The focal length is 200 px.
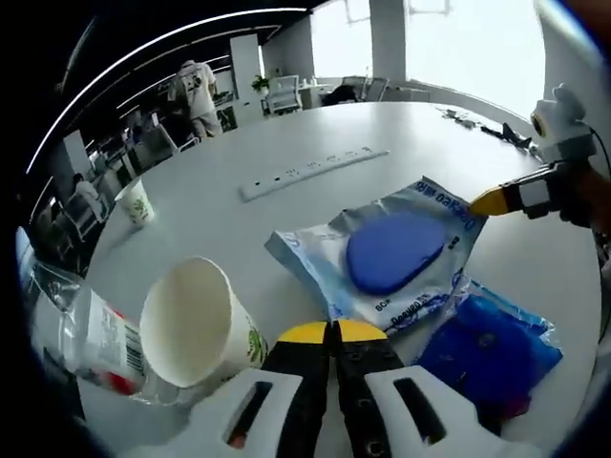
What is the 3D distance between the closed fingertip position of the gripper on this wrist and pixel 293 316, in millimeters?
45

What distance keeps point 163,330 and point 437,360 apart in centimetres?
17.8

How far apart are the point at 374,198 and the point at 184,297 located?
0.242 m

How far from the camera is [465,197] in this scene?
259mm

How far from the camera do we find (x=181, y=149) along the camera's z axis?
1494 millimetres

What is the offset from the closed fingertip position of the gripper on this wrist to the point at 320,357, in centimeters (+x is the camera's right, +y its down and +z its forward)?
(0.0, 0.1, -4.9)

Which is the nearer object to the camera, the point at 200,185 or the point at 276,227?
the point at 276,227

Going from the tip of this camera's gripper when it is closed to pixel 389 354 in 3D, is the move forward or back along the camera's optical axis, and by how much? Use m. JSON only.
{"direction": "back", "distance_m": 0.052}

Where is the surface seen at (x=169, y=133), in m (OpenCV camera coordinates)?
(-1.614, -1.064, 1.409)

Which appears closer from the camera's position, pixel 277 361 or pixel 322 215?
pixel 277 361

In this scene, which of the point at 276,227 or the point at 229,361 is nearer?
the point at 229,361

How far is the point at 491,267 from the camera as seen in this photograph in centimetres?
16.8

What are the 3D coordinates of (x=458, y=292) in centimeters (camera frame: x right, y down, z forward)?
(11.7, 5.0, 14.5)

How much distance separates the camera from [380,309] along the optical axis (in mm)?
135

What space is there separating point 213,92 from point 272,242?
101.75 inches

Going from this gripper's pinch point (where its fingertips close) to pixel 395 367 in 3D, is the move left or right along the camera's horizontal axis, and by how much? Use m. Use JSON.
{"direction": "right", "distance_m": 0.030}

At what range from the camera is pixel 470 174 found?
12.41 inches

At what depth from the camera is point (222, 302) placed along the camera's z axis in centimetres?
8.8

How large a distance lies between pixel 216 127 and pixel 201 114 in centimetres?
27.7

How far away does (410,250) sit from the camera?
0.165 m

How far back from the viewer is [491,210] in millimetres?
153

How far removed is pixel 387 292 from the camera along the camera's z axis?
5.67 inches

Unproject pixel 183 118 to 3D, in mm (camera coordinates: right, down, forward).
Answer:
(-1574, -1301, 1538)

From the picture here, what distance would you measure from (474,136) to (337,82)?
3.291 m

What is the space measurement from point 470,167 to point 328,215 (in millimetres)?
345

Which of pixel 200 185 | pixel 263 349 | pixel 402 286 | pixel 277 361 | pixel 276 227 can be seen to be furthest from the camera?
pixel 200 185

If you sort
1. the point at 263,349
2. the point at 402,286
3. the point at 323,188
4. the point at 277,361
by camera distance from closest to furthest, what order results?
the point at 277,361, the point at 263,349, the point at 402,286, the point at 323,188
